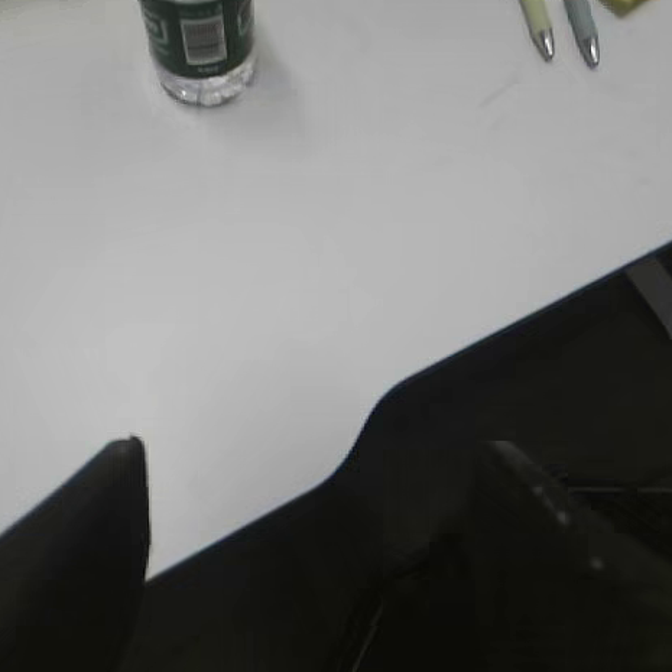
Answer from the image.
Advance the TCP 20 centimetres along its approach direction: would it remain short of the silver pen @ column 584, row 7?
yes

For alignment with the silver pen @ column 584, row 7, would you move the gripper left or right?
right

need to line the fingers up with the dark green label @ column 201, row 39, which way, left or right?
left

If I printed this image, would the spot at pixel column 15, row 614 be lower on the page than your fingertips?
yes

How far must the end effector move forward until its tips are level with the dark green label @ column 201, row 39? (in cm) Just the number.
27.3

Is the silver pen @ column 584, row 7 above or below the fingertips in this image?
above

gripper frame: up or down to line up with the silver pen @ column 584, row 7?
up

